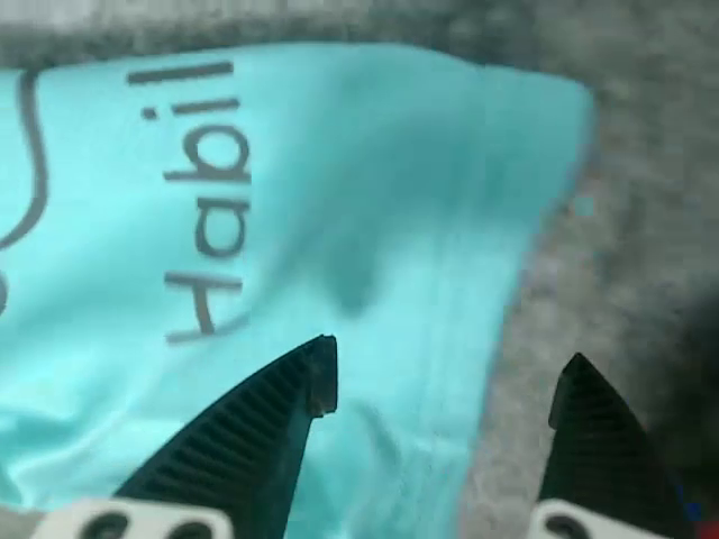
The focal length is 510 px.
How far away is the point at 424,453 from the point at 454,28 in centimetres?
13.5

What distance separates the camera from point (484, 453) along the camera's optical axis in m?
0.17

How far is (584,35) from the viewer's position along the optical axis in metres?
0.10

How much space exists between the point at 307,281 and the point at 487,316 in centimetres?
4.9

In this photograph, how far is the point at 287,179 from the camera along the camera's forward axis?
0.11 metres

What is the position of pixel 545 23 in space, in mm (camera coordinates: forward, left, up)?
(94, -32, 46)

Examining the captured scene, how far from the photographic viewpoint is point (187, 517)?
0.07m

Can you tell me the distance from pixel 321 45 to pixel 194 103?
28 mm

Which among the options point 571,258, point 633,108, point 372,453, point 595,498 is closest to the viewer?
point 595,498

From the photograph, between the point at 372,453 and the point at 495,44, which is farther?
the point at 372,453

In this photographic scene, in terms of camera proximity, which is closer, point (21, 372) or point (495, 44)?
point (495, 44)

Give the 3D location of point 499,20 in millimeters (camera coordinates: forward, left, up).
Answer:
(94, -24, 46)

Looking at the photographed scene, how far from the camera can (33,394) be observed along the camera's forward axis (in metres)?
0.14

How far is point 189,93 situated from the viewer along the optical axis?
0.10 meters

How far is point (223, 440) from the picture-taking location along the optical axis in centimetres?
9.2

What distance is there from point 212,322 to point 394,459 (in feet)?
0.28

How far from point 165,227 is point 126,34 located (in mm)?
40

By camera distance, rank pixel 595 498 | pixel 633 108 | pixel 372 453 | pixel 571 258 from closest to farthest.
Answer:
pixel 595 498 < pixel 633 108 < pixel 571 258 < pixel 372 453

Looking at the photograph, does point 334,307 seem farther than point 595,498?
Yes

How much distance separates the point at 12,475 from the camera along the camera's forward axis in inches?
5.73

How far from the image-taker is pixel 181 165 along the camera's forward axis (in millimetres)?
107

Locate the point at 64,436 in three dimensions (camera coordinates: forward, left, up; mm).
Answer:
(143, 86, -47)
